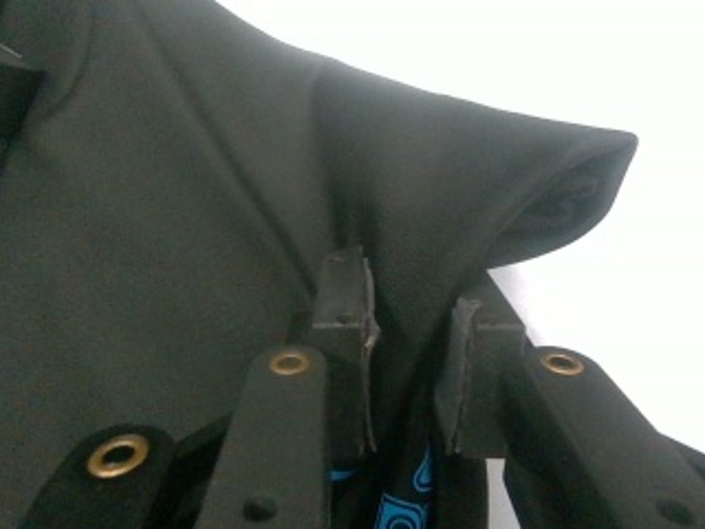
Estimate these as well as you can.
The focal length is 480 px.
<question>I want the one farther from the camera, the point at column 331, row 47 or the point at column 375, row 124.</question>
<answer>point at column 331, row 47</answer>
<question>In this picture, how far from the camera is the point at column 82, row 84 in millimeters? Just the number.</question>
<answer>163</answer>
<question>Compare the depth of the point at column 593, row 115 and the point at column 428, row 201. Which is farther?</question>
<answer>point at column 593, row 115</answer>
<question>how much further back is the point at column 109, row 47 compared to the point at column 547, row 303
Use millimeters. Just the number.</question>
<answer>30</answer>
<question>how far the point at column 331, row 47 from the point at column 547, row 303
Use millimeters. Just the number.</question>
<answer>118</answer>
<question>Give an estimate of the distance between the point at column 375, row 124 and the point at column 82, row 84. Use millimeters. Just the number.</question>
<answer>114</answer>
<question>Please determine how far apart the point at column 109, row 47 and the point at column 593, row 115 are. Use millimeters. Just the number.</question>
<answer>165</answer>
